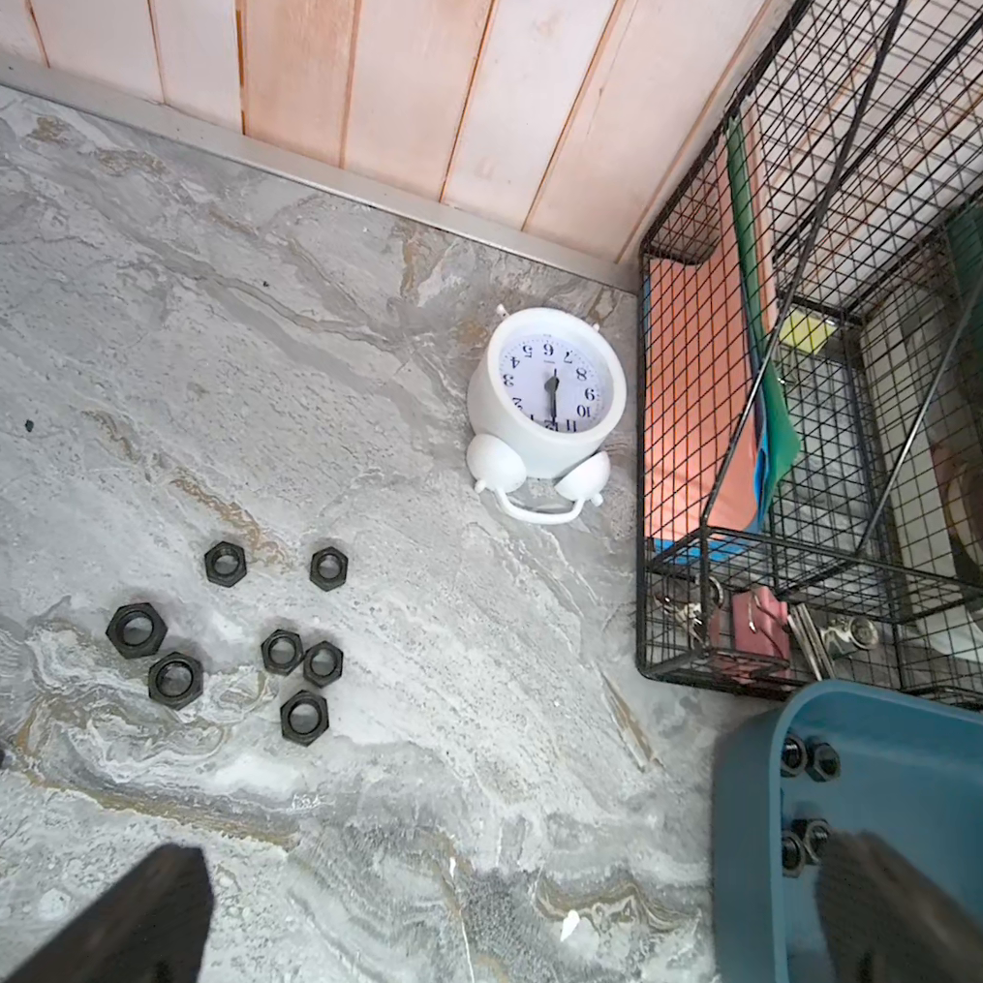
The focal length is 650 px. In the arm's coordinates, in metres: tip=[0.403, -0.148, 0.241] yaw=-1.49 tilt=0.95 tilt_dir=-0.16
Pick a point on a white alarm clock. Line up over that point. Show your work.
White alarm clock: pixel (547, 400)
Spot straight below the gripper: (356, 835)
Offset right in the picture ≈ 0.083 m
Offset up in the picture ≈ 0.209 m
Picture right, in the arm's axes = (cos(yaw), sin(yaw)) = (cos(-1.49), sin(-1.49)) = (0.081, -0.997)
Picture up, in the arm's axes = (-sin(yaw), cos(yaw)) = (0.997, 0.081)
Move = offset right · picture right + offset up · picture up = 0.083 · (0.081, -0.997) + 0.209 · (0.997, 0.081) = (0.215, -0.066) m
New position = tip + move = (0.403, -0.148) + (0.215, -0.066) = (0.618, -0.214) m
Distance to move = √(0.215² + (-0.066)²) = 0.225 m
Lined up before moving (within 0.02 m)? 0.225 ≥ 0.02, so no
